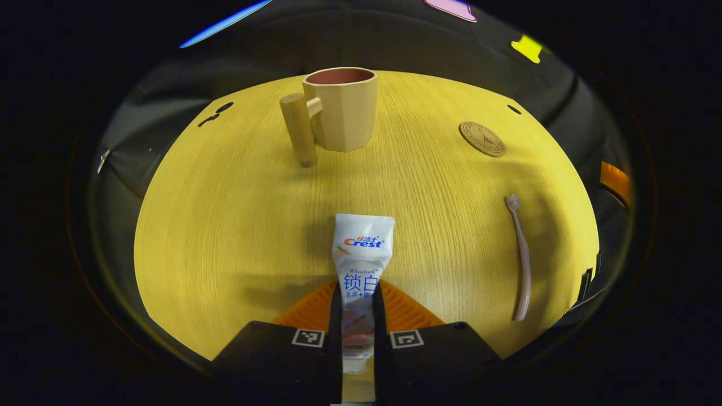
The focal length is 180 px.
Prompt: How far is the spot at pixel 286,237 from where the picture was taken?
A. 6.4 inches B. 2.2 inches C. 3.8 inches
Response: A

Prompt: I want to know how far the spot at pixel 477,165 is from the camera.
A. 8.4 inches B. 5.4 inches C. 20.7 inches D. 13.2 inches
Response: A

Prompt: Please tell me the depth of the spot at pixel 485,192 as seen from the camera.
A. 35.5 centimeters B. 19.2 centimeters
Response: B

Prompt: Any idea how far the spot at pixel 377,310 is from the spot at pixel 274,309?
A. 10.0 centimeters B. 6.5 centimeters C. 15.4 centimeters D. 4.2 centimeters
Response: A

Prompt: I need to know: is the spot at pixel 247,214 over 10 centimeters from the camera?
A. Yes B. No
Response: A

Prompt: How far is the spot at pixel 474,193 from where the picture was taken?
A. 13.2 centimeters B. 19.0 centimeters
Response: B

